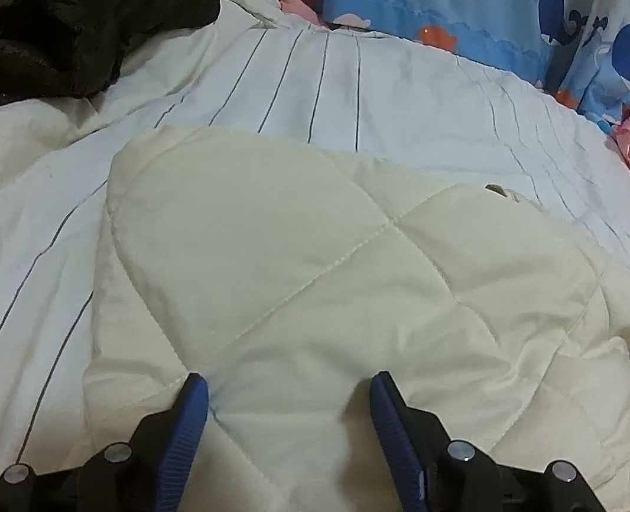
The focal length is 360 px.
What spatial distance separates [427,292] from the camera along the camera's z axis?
14.7 centimetres

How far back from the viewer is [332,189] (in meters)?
0.172

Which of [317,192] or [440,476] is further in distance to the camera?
[317,192]

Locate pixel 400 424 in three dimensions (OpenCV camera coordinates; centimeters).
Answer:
(2.4, 4.4, 8.8)

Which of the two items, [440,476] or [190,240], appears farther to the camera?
[190,240]

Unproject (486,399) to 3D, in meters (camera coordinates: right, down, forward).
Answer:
(0.068, 0.054, 0.124)

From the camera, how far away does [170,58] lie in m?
0.435

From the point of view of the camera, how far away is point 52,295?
6.42 inches

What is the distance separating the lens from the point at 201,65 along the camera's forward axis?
45.2 cm

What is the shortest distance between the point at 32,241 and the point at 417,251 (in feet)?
0.757

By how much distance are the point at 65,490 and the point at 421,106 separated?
55.8cm

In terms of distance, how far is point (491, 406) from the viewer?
0.122 metres

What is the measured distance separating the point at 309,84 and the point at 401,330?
0.427m

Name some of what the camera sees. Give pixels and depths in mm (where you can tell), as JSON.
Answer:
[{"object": "black garment", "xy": [70, 4]}, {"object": "cream quilted jacket", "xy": [347, 300], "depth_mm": 139}]

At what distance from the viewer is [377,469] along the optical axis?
10.3cm

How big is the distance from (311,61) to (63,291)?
49.7 centimetres

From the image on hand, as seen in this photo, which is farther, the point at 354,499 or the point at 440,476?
the point at 354,499

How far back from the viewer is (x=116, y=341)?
0.383ft
